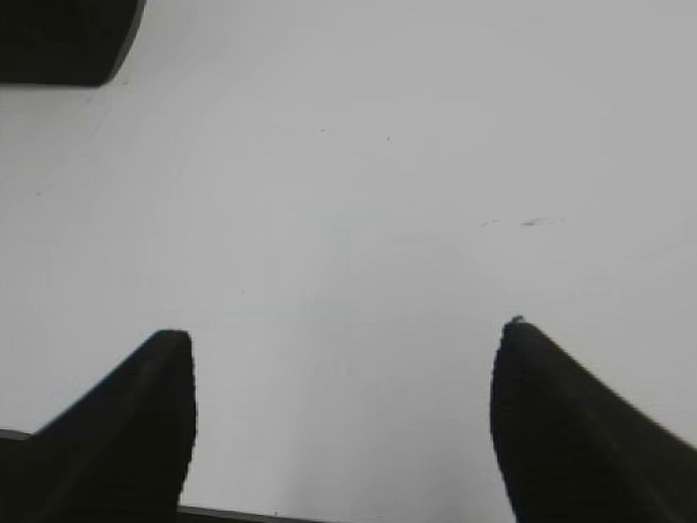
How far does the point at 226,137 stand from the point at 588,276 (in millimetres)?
225

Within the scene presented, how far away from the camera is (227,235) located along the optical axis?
0.370 m

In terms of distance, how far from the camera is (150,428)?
0.096 m

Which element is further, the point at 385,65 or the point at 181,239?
the point at 385,65

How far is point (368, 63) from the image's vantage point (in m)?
0.438

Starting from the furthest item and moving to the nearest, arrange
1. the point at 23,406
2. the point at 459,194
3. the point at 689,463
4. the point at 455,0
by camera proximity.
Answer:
1. the point at 455,0
2. the point at 459,194
3. the point at 23,406
4. the point at 689,463

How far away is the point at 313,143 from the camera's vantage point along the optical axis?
1.323ft

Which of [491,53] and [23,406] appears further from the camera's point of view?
[491,53]

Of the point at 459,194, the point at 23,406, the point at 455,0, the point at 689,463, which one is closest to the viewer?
the point at 689,463

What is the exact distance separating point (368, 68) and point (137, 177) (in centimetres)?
16.3

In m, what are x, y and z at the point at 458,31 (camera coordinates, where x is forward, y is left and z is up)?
(0.455, -0.076, 0.158)

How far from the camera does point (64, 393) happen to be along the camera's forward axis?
0.325m

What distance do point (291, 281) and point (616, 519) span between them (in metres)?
0.289

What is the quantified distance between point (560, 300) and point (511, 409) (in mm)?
260

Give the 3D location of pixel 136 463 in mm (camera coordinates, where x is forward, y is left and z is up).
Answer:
(91, 28, -27)

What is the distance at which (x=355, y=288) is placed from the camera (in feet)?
1.168

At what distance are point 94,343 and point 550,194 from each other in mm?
264

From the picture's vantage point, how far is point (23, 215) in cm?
37.3

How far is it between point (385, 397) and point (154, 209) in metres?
0.167

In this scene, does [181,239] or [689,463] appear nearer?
[689,463]

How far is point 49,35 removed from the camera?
1.331 feet

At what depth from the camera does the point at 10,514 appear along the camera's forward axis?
0.224ft

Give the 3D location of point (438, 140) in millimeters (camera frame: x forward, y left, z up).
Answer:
(407, -55, 74)
